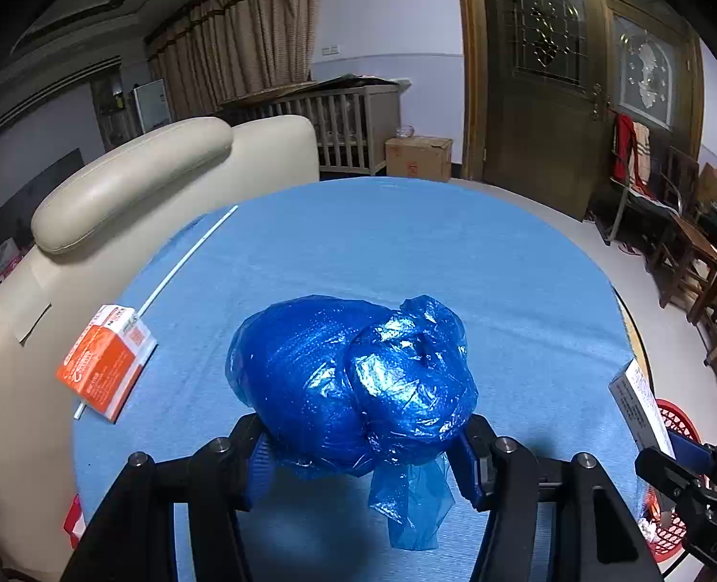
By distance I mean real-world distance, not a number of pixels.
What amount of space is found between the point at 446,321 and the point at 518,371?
8.37 inches

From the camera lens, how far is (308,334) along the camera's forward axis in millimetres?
85

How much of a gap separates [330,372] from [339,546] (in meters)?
0.175

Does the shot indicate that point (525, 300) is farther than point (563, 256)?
No

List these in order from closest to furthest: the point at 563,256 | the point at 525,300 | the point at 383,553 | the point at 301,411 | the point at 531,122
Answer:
the point at 301,411
the point at 383,553
the point at 525,300
the point at 563,256
the point at 531,122

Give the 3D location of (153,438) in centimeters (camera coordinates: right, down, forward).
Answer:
(-20.8, 14.4, 21.5)

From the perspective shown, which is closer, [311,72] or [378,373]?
[378,373]

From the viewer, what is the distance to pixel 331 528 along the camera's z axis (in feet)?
0.533

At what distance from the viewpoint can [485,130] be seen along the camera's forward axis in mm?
2009

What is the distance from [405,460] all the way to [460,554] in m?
0.159

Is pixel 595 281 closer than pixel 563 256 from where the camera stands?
Yes

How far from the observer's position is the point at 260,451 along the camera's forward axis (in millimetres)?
77

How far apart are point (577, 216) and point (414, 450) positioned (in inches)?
100.13

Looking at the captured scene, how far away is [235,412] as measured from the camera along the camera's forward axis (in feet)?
0.795

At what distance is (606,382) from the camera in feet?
0.730

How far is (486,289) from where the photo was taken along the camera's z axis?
0.348 metres

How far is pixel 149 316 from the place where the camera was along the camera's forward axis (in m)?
0.362

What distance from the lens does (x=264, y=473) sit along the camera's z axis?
0.075 meters

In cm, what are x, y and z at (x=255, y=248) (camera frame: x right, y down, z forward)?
(-17.2, -7.4, 47.0)

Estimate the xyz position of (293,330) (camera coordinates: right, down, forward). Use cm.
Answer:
(-2.0, 1.2, 8.6)

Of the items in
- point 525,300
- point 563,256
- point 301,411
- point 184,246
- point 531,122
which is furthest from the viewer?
point 531,122

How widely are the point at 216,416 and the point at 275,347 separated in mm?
217

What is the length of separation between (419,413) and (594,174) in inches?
98.38
